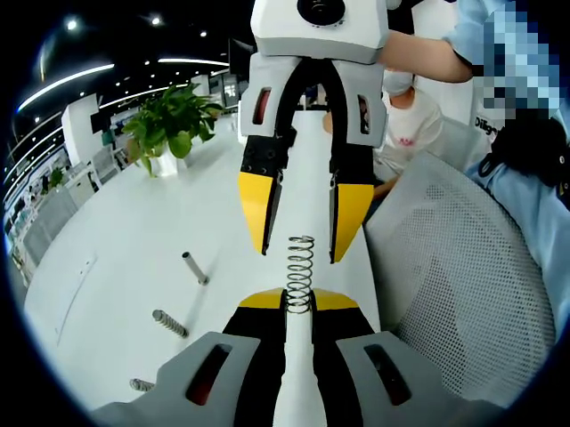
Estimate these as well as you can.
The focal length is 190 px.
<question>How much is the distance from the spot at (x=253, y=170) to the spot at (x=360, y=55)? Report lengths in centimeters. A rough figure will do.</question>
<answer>10 centimeters</answer>
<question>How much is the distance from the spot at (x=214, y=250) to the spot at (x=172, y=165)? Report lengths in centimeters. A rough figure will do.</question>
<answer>45 centimeters</answer>
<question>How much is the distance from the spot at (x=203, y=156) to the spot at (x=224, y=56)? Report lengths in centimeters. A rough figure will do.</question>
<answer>595 centimeters</answer>
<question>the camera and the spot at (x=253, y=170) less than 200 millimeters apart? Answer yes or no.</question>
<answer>Yes</answer>
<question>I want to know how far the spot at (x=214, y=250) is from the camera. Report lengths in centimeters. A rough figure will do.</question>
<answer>28 centimeters</answer>
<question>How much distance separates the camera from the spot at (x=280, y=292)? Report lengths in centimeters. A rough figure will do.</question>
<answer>11 centimeters</answer>
